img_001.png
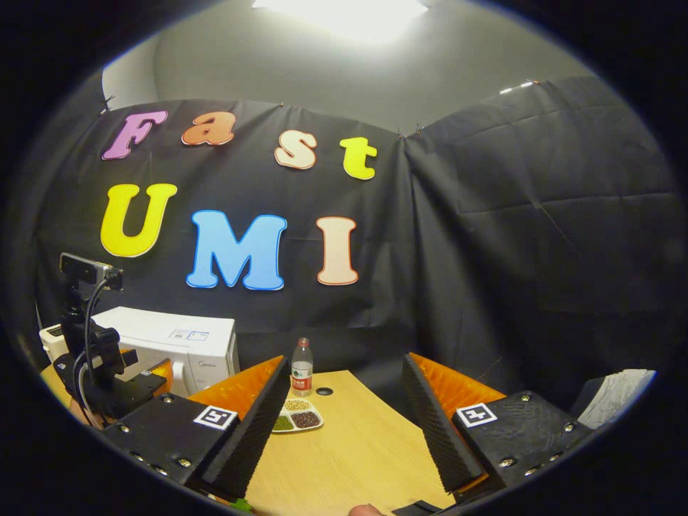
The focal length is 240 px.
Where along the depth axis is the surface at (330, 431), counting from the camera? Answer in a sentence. The surface at (330, 431) is at a depth of 38.5 centimeters.
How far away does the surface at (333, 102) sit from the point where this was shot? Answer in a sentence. The surface at (333, 102) lies at roughly 126.4 centimeters from the camera.
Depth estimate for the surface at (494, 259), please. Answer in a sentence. Relative to the camera, the surface at (494, 259) sits at a depth of 69.2 centimeters.
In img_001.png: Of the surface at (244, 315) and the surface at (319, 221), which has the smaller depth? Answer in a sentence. Depth-wise, of the surface at (244, 315) and the surface at (319, 221), the nearer is the surface at (244, 315).
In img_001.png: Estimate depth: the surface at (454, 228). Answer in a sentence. The camera is separated from the surface at (454, 228) by 85.9 centimeters.
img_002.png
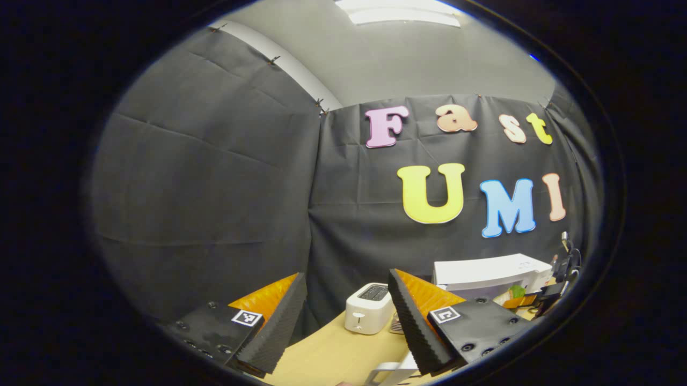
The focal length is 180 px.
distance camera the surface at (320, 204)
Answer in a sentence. Measured from the camera, the surface at (320, 204) is 98.0 centimeters away.
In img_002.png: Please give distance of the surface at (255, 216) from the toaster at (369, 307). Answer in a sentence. The distance separating the surface at (255, 216) and the toaster at (369, 307) is roughly 59.0 centimeters.
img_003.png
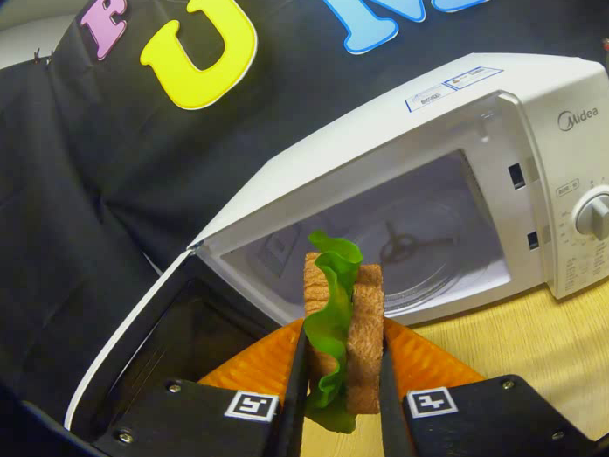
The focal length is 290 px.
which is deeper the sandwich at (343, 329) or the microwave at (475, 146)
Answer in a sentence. Of the sandwich at (343, 329) and the microwave at (475, 146), the one sitting further away is the microwave.
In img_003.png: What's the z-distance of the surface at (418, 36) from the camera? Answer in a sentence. As far as I can tell, the surface at (418, 36) is 34.4 centimeters from the camera.
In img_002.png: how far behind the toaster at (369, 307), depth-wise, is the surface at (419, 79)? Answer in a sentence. Along the viewing axis, the surface at (419, 79) lies beyond the toaster at (369, 307) by 139.3 centimeters.
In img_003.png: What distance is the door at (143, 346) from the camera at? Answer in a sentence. The depth of the door at (143, 346) is 19.3 centimeters.
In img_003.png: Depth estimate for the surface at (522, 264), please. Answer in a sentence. The distance between the lens and the surface at (522, 264) is 19.3 centimeters.
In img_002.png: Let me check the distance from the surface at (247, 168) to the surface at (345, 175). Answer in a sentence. The distance from the surface at (247, 168) to the surface at (345, 175) is 54.6 centimeters.
